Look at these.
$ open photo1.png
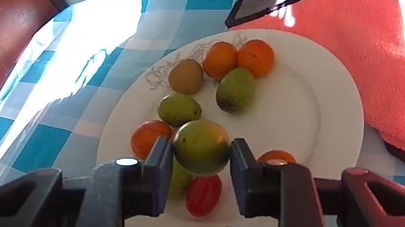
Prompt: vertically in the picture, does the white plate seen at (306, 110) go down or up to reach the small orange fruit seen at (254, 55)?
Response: Up.

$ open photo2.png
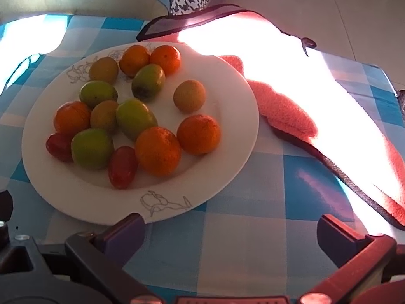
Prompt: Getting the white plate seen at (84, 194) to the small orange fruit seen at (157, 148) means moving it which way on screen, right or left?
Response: Right.

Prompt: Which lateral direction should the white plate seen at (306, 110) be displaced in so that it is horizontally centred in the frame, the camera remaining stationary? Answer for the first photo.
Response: Left.

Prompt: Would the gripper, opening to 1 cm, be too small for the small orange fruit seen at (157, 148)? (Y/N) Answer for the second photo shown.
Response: Y.

